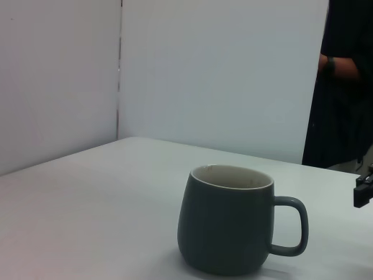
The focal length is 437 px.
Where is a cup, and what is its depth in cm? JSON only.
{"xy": [226, 219], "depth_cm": 39.2}
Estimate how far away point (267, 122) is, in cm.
88.2
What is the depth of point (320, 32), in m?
0.81
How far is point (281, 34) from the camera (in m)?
0.83
